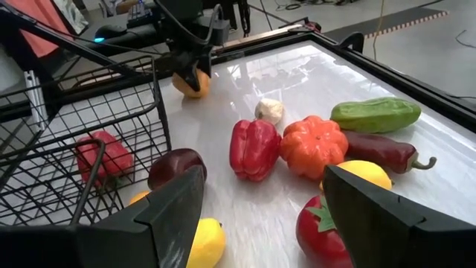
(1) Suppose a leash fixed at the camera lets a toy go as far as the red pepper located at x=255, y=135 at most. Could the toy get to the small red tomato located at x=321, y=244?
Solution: Yes.
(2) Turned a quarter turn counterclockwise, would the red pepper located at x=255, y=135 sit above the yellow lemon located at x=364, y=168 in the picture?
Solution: No.
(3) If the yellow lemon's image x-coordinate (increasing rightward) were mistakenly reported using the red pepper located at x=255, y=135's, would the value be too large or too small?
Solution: Too small.
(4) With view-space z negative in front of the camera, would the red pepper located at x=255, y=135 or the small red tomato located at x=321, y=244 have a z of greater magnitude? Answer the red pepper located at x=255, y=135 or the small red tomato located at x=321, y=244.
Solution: The red pepper.
